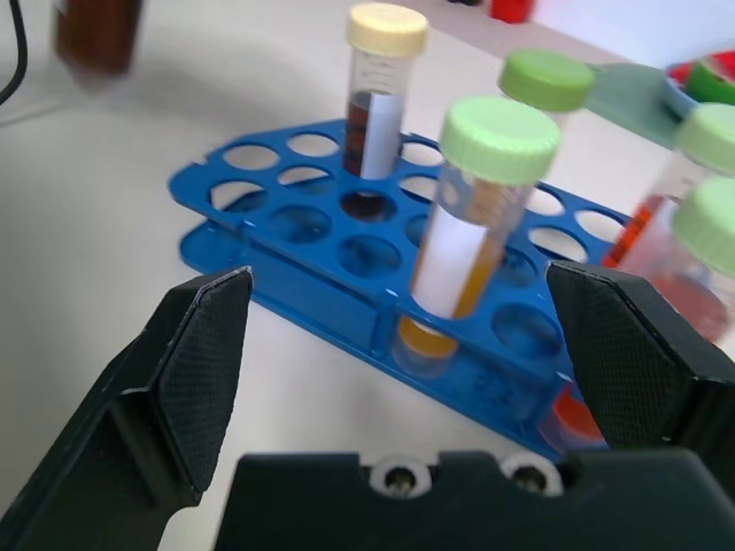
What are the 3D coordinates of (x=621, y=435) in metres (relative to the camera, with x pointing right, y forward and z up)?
(0.043, 0.075, -0.027)

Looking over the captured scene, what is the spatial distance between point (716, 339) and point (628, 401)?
3.44 inches

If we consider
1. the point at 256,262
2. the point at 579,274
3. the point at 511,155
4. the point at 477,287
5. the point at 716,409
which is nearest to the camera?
the point at 716,409

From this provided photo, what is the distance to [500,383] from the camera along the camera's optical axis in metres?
0.198

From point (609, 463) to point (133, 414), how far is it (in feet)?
0.190

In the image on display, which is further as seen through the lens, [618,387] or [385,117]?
[385,117]

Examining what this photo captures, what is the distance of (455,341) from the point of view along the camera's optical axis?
193 millimetres

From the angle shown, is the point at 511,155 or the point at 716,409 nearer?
the point at 716,409

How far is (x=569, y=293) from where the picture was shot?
9.5cm

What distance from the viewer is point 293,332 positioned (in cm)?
21.9

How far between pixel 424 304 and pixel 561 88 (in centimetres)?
9.9

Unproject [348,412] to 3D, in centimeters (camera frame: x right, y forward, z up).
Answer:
(-0.6, 19.5, -5.9)

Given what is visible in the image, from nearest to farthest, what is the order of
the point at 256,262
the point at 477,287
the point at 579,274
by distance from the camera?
the point at 579,274 < the point at 477,287 < the point at 256,262

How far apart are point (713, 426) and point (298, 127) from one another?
24.8 cm

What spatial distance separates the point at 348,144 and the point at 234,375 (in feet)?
0.546

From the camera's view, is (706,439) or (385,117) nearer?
(706,439)

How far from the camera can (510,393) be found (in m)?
0.195

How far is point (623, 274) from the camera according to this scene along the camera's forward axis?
0.084m

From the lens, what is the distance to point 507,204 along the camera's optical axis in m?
0.143

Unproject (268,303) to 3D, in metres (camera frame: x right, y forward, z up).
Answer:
(-0.046, 0.223, -0.015)

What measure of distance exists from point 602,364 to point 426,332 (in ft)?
0.356

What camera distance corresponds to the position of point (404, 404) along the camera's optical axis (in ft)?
0.664

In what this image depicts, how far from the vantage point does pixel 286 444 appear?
0.180 m
